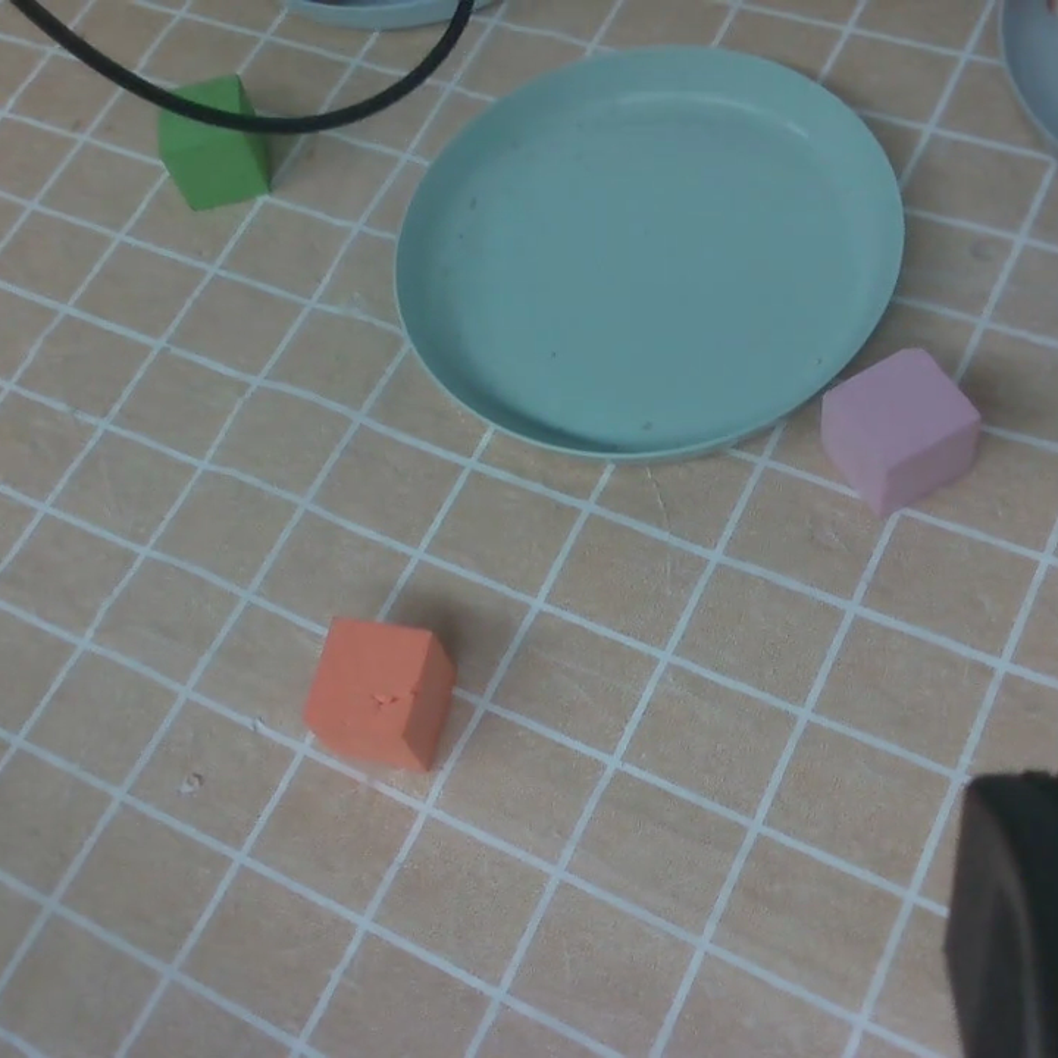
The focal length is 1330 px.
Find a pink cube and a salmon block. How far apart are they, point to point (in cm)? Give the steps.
Pink cube: at (897, 413), depth ≈ 42.2 cm
Salmon block: at (388, 673), depth ≈ 41.3 cm
Difference in the image plane ≈ 18.0 cm
Depth difference = 42.2 - 41.3 = 0.9 cm
Straight-line distance = √(difference in the image plane² + depth difference²) = √(18.0² + 0.9²) = 18.0 cm
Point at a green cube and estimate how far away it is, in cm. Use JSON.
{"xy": [212, 156], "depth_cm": 53.4}
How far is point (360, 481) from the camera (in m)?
0.487
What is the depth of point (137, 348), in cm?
53.3
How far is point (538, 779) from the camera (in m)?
0.426
